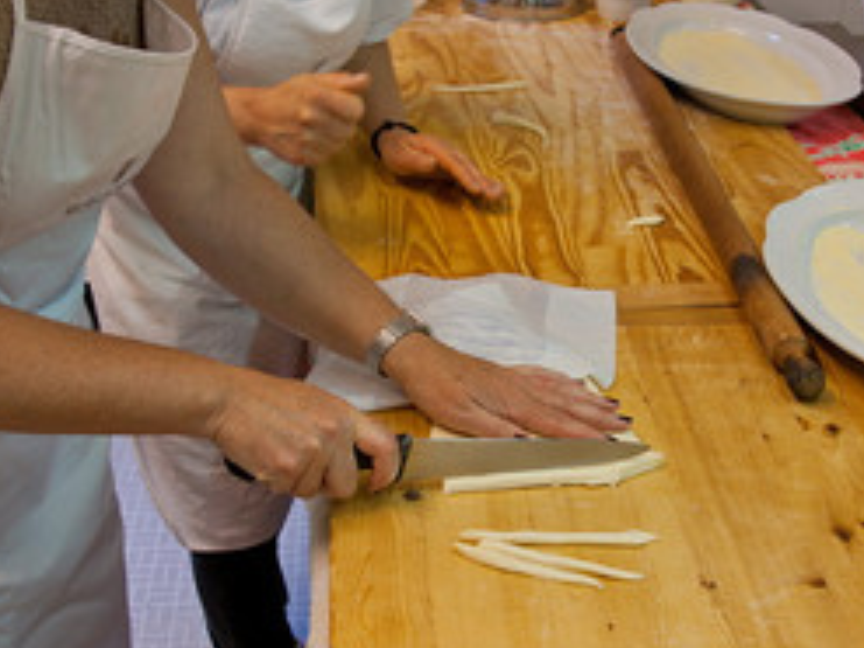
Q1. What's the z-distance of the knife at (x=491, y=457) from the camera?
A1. The knife at (x=491, y=457) appears at a camera distance of 126.2 cm.

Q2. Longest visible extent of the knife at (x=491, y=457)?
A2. In real life, the knife at (x=491, y=457) is about 31.6 cm long.

